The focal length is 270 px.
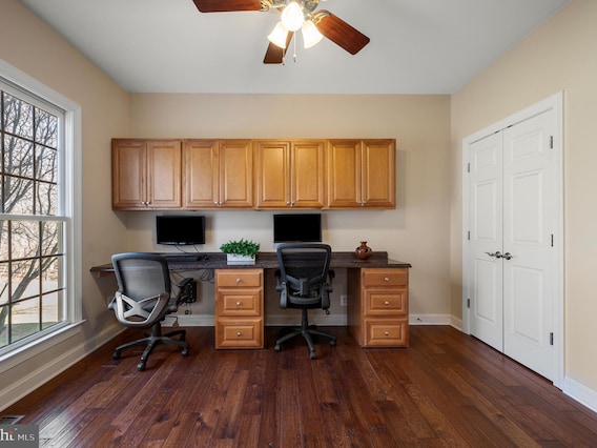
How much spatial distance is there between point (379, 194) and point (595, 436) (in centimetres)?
237

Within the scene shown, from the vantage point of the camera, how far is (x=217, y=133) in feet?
11.2

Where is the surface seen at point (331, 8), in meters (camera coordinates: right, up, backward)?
(0.25, 1.63, -2.07)

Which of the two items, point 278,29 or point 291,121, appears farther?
point 291,121

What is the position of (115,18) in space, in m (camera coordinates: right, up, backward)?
(-1.45, 1.63, -2.19)

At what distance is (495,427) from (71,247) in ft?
11.8

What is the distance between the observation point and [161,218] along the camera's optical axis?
3.35 metres

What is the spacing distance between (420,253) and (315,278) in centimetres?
161

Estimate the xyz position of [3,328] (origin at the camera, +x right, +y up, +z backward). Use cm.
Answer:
(-212, -75, -200)

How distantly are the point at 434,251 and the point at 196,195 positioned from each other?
2.99 meters

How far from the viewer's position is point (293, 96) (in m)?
3.42

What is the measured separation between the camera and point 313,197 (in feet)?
10.3

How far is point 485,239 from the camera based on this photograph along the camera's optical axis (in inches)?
113

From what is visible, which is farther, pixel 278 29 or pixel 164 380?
pixel 164 380

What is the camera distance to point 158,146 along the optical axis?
3.14 metres

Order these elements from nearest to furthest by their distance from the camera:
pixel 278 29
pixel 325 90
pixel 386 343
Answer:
pixel 278 29 → pixel 386 343 → pixel 325 90

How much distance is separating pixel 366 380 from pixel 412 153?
2.66 meters

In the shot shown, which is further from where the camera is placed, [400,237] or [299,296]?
[400,237]

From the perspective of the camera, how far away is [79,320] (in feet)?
8.55

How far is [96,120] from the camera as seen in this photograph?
114 inches

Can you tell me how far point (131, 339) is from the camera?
10.1 ft

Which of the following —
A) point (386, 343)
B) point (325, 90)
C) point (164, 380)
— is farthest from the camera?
point (325, 90)

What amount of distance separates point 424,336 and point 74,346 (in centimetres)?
354
